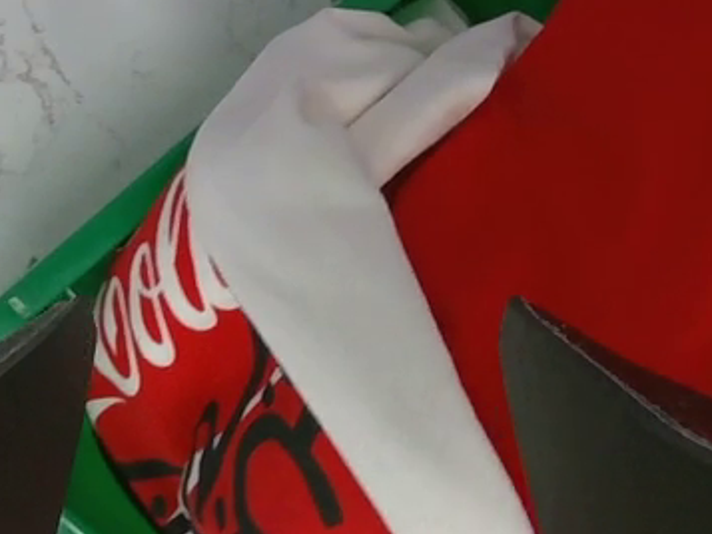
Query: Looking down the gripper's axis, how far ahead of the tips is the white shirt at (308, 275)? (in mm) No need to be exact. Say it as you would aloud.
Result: twenty-six millimetres
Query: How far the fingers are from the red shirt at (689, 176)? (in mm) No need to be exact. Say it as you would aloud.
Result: one hundred millimetres
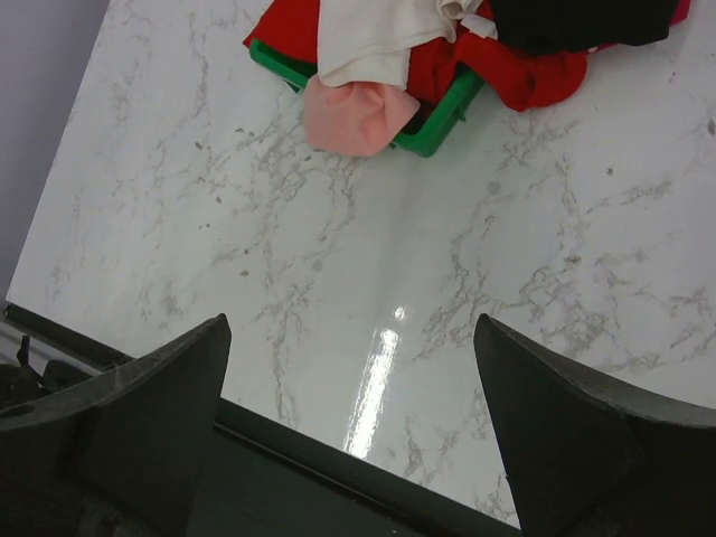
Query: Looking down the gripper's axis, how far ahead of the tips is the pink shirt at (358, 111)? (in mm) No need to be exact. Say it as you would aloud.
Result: two hundred seventy-six millimetres
